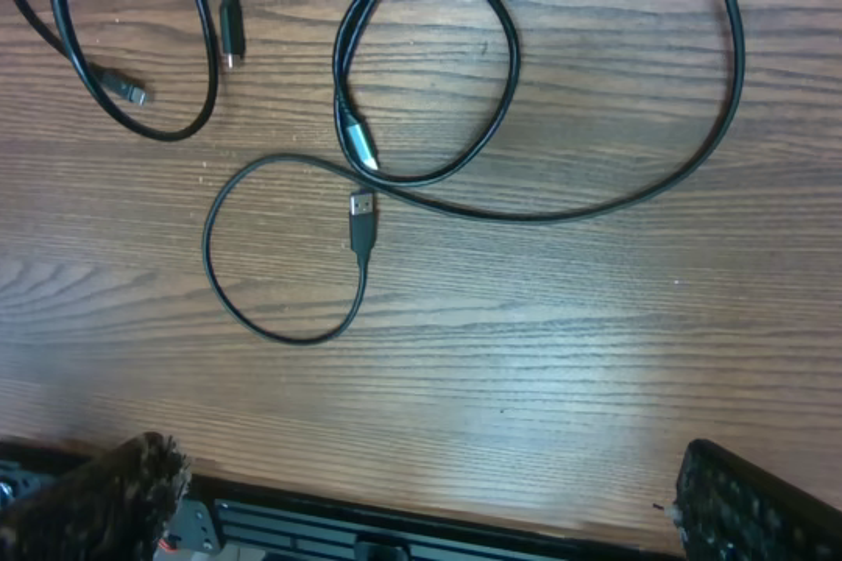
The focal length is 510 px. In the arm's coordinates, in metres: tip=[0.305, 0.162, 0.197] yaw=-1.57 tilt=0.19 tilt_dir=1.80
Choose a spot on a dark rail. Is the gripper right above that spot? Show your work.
Dark rail: at (410, 522)
Spot straight below the gripper: (507, 174)
Error right in the picture ≈ -0.057 m
Error up in the picture ≈ -0.288 m
Picture right, in the arm's axes = (cos(yaw), sin(yaw)) = (cos(-1.57), sin(-1.57)) = (0.001, -1.000)
Picture up, in the arm's axes = (-sin(yaw), cos(yaw)) = (1.000, 0.001)
Move = error right * picture right + error up * picture up = -0.057 * (0.001, -1.000) + (-0.288) * (1.000, 0.001) = (-0.288, 0.057) m
Goal = tip + move = (0.305, 0.162) + (-0.288, 0.057) = (0.017, 0.219) m
Length of the move = sqrt((-0.288)^2 + 0.057^2) = 0.294 m
Lined up (within 0.02 m)? 0.294 >= 0.02, so no
